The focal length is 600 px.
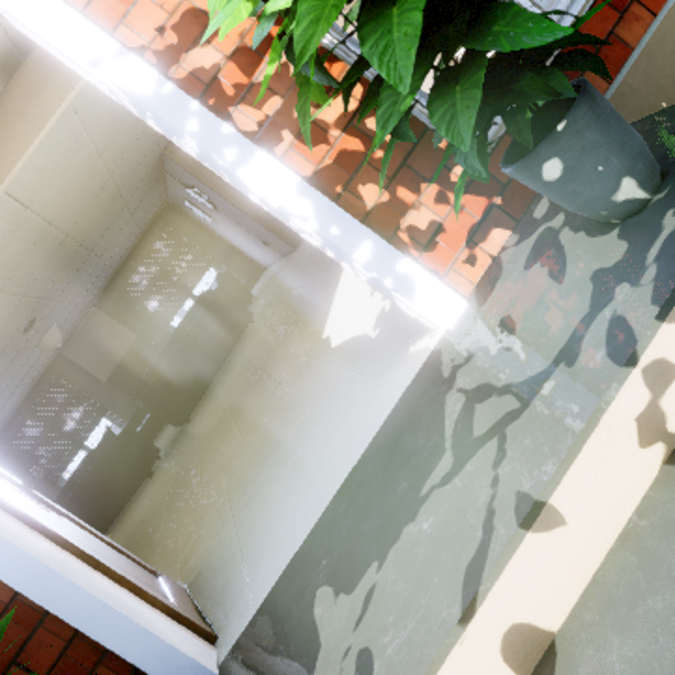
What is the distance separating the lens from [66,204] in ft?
22.1

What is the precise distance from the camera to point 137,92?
1998 mm

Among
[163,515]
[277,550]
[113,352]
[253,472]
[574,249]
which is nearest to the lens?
[574,249]

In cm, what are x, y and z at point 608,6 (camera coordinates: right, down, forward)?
(104, -130, 248)

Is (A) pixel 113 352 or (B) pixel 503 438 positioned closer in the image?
(B) pixel 503 438

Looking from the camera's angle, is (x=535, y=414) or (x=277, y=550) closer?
(x=535, y=414)

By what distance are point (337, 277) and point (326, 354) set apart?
4.84 ft

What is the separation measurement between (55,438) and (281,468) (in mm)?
11855

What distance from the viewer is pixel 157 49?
2.05 metres

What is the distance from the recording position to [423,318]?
2.38 meters

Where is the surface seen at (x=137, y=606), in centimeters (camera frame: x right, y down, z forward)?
(-75, 99, 216)

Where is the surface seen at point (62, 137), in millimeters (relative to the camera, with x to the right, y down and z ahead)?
(-2643, -1919, 5356)

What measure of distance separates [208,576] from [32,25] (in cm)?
253

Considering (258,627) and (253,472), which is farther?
(253,472)

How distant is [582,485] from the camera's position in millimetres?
1374

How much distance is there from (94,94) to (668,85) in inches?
190

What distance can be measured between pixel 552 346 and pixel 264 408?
2900 mm

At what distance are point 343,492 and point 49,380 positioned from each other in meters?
12.6

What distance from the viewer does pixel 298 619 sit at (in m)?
1.89

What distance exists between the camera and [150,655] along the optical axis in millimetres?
2072

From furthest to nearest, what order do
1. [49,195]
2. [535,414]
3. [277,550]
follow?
1. [49,195]
2. [277,550]
3. [535,414]

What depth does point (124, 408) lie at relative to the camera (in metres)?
13.4

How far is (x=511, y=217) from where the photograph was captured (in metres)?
2.40
